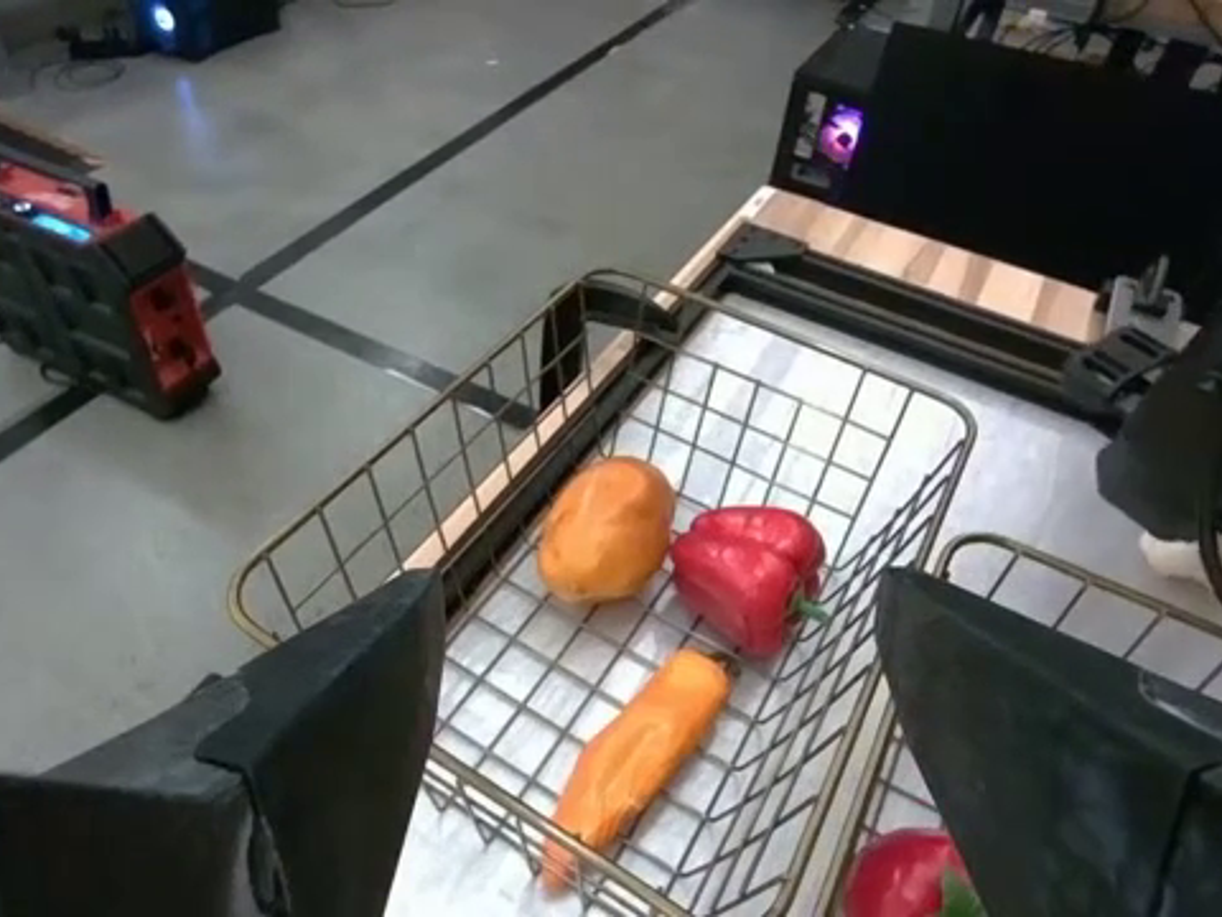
Jaw opening for the carrot at pixel [630, 742], in cm? 3.7 cm
How long is the carrot at pixel [630, 742] at its longest point, in cm? 12.1 cm
how far away is the carrot at pixel [630, 742] from the camera in this shot
(in cm) 35.7 cm
